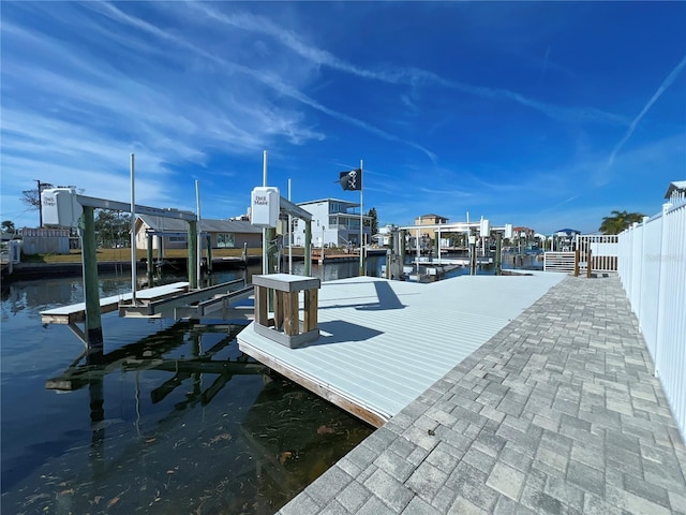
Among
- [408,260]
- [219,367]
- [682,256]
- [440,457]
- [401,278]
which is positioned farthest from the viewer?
[408,260]

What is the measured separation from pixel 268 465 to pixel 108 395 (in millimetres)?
3141

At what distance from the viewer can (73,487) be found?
2.69 meters

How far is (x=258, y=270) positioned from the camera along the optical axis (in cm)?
2403

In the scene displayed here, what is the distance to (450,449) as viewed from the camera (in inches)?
81.7

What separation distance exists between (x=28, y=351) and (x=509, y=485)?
8.65 m

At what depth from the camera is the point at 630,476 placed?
185 centimetres

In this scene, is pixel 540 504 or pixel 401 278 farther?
pixel 401 278

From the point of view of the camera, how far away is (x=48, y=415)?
154 inches

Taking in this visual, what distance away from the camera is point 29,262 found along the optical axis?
18.8 meters

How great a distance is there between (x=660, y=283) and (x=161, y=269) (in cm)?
2589

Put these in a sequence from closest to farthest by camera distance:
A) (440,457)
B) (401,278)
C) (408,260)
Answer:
(440,457)
(401,278)
(408,260)

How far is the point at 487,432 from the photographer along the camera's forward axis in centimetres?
225

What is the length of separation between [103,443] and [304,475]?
2368 mm

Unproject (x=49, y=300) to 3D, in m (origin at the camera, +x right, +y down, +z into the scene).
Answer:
(-11.21, 1.66, 11.50)

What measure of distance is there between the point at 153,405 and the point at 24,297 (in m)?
12.9

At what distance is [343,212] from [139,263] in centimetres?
3099

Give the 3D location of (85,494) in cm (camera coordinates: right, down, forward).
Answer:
(-224, 206, 262)

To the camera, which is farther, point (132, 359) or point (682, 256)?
point (132, 359)

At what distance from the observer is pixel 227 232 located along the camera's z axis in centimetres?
3522

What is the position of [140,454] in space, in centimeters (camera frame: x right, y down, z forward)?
(-208, 203, 310)

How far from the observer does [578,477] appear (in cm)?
184

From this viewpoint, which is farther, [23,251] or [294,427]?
[23,251]
